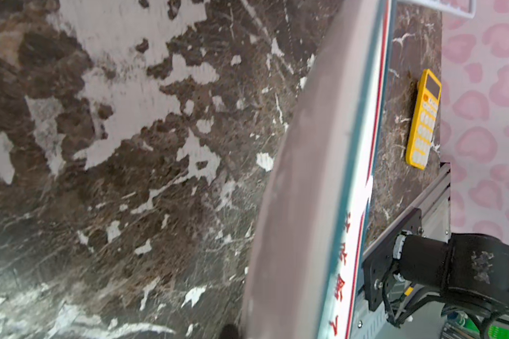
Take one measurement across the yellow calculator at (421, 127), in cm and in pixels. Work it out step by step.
True size ≈ 14.4 cm
Edge pixels: (414, 167), (432, 72)
Size in pixels = √((432 - 414)² + (167 - 72)²) = 97 px
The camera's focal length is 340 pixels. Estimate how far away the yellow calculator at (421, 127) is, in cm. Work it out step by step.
Depth = focal length · true size / size in pixels = 340 · 14.4 / 97 = 50.5 cm
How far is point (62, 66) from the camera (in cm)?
16.4
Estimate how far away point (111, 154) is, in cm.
18.3
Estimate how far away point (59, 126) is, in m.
0.165
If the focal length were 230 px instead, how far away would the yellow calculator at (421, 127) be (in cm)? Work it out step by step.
Depth = focal length · true size / size in pixels = 230 · 14.4 / 97 = 34.1 cm
